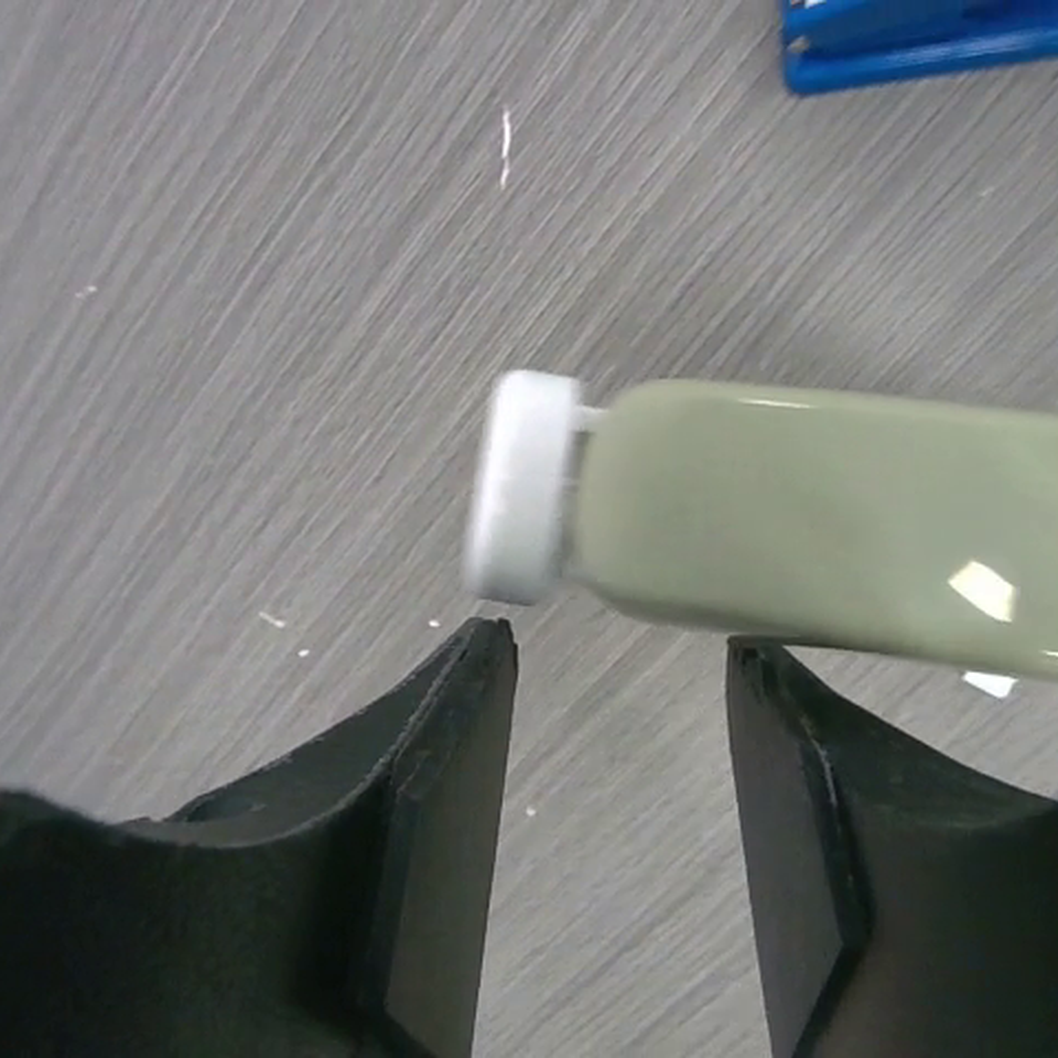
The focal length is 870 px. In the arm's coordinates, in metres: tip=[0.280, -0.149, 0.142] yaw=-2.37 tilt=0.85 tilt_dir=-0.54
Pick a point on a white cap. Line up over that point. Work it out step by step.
White cap: at (525, 488)
Spot straight below the gripper: (732, 567)
Offset right in the image ≈ 0.005 m (as if seen from straight overhead; perspective puts the point's pixel left of the landing spot)
Offset up in the image ≈ 0.026 m
Image right, in the arm's axes = (cos(yaw), sin(yaw)) = (cos(-2.37), sin(-2.37)) = (-0.717, -0.697)
Image up, in the arm's axes = (-sin(yaw), cos(yaw)) = (0.697, -0.717)
Move = offset right × image right + offset up × image up = 0.005 × (-0.717, -0.697) + 0.026 × (0.697, -0.717) = (0.015, -0.022) m
Goal = tip + move = (0.280, -0.149) + (0.015, -0.022) = (0.295, -0.171) m
Length of the move = √(0.015² + (-0.022)²) = 0.027 m
Lined up before moving (within 0.02 m)? 0.027 ≥ 0.02, so no
